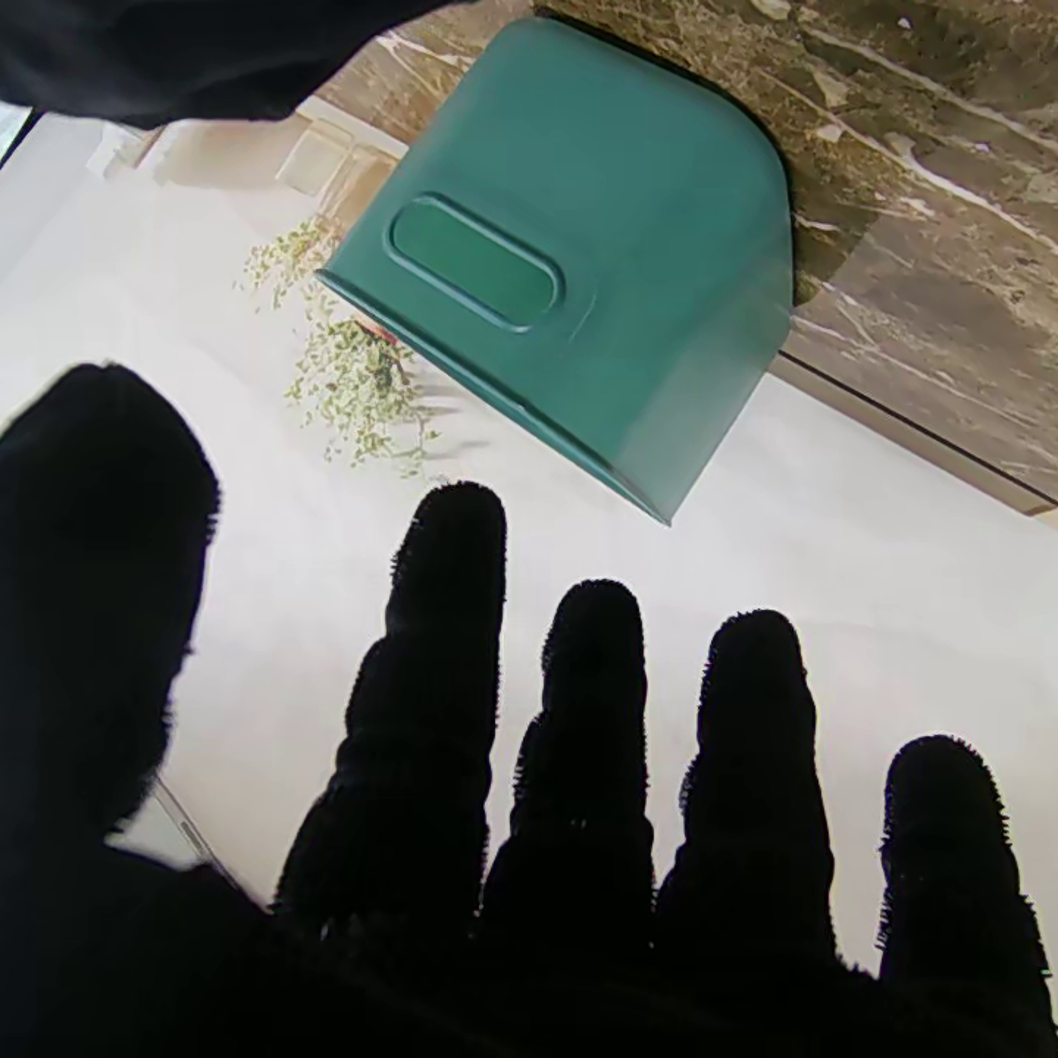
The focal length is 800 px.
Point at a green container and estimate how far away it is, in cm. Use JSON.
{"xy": [581, 279], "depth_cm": 30.1}
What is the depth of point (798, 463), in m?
0.623
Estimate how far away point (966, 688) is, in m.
0.554
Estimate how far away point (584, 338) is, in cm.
30.1
